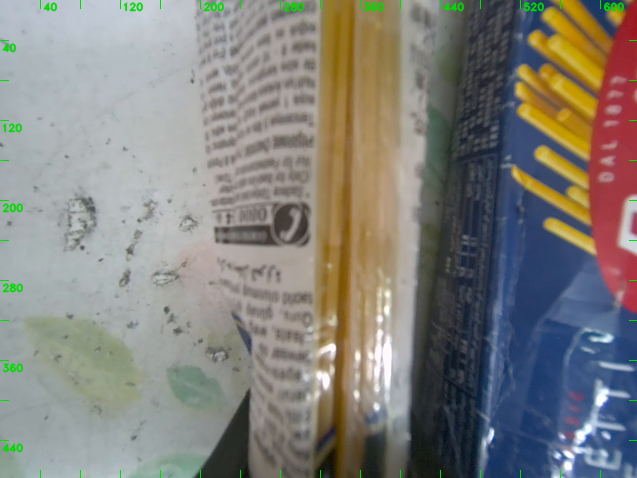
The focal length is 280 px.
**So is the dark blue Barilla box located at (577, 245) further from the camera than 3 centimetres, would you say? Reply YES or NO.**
YES

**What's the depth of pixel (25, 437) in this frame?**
~10.1 centimetres

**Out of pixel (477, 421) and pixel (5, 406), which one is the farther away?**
pixel (5, 406)

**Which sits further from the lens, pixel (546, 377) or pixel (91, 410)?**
pixel (91, 410)

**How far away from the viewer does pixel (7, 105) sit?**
~9.5 centimetres

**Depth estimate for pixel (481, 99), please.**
~8.3 centimetres

